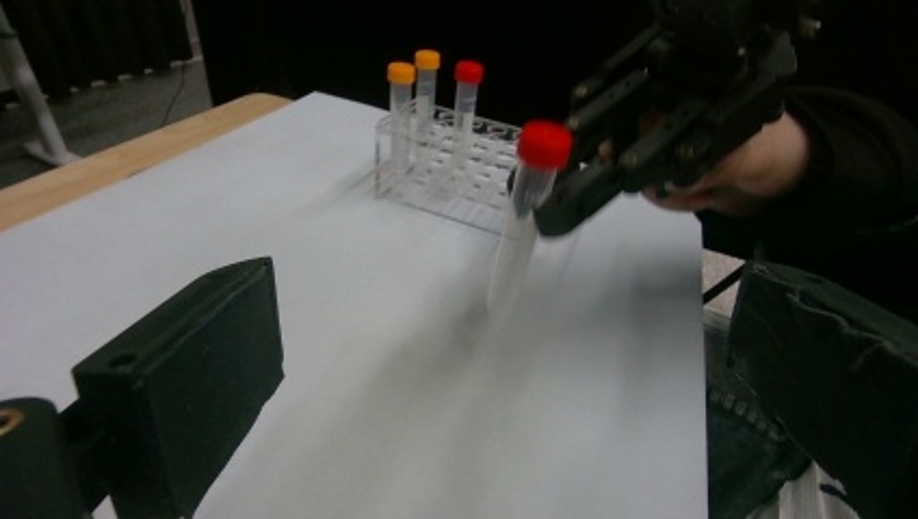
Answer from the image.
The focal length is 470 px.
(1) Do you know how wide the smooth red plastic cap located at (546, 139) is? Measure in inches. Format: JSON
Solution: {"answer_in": 0.8}
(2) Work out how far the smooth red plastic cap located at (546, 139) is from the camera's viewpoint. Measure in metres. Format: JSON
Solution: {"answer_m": 0.189}
